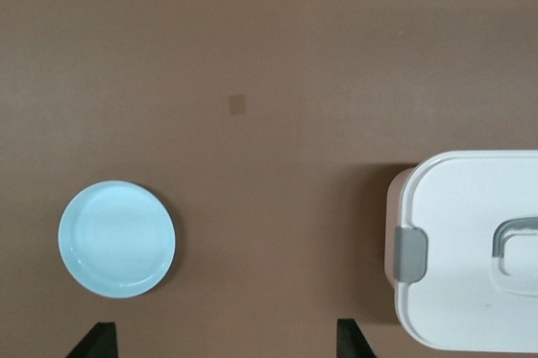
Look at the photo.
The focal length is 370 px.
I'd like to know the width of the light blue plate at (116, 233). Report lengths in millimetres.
185mm
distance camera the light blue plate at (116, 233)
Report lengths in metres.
0.591m
